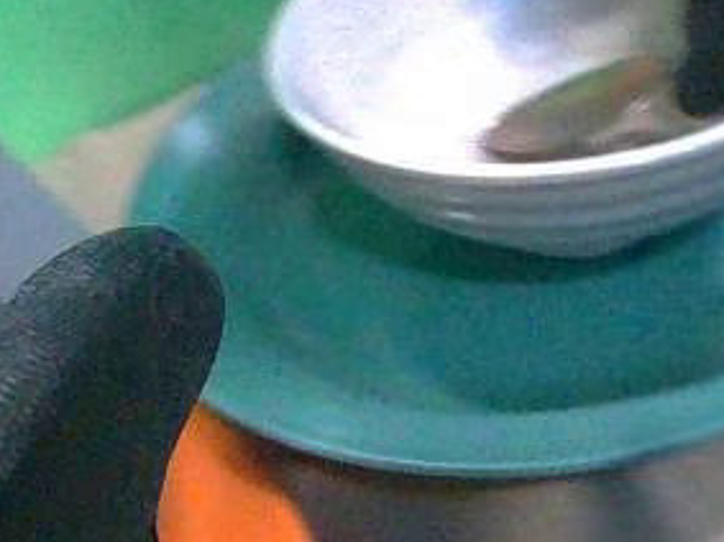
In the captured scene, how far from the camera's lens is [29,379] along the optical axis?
0.237 ft

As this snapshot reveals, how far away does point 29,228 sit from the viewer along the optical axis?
0.228 m

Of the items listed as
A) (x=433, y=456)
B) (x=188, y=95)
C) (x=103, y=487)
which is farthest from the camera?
(x=188, y=95)

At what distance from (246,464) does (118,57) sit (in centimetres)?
18.5

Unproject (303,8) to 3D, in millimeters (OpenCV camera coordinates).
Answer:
(-16, -73, 287)

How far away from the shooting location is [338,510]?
249 millimetres

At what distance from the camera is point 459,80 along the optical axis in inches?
11.97

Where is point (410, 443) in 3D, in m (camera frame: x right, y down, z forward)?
(0.010, 0.035, 0.213)

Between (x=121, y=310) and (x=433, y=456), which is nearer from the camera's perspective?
(x=121, y=310)

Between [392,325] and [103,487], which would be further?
[392,325]

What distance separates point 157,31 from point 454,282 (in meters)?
0.157

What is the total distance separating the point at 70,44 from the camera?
35.8cm

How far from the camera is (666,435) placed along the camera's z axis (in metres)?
0.192

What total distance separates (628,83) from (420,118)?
2.34 inches

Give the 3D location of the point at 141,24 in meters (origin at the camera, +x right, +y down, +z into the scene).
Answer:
(-0.076, -0.086, 0.363)

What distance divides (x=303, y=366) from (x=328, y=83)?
3.07 inches

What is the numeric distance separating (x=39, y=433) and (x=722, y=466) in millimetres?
194

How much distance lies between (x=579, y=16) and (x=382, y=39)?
5.9cm

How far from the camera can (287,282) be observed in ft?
0.935

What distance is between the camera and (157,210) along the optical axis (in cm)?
30.1

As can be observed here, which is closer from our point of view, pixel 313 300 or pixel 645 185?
pixel 645 185

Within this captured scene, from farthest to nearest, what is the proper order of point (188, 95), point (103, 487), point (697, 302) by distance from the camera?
point (188, 95), point (697, 302), point (103, 487)

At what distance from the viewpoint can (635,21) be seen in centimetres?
29.1
